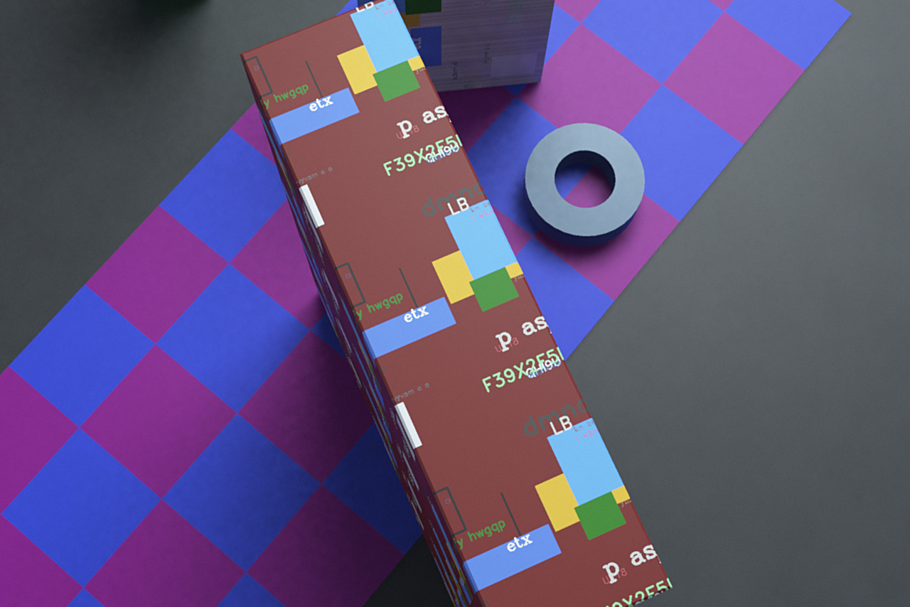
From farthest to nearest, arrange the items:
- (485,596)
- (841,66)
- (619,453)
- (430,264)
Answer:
(841,66), (619,453), (430,264), (485,596)

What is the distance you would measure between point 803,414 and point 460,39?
0.26 metres

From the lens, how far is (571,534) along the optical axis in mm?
398

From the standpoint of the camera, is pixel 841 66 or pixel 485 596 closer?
pixel 485 596

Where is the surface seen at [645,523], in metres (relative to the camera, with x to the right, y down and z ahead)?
(0.095, 0.110, 0.687)

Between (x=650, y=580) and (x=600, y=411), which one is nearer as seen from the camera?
(x=650, y=580)

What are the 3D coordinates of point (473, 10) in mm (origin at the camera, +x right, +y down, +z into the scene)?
(9, -140, 655)

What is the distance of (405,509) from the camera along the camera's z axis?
686 millimetres

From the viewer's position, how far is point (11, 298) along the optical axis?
0.71 meters

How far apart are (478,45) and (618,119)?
0.10 meters

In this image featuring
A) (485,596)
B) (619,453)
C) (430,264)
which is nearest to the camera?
(485,596)

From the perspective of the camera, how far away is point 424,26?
666 mm

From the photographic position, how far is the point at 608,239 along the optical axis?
720 millimetres

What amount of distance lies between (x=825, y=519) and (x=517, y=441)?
1.104 feet

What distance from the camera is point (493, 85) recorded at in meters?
0.74

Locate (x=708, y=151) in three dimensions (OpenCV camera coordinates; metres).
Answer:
(0.137, -0.082, 0.737)

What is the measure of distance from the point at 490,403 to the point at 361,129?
9.6 cm

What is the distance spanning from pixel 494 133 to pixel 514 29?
7.4 centimetres

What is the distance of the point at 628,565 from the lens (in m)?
0.40

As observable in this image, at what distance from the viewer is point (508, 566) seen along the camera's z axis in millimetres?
395

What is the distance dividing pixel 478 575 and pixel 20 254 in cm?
41.5

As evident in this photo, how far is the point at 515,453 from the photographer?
0.40 m

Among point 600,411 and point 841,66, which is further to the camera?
point 841,66
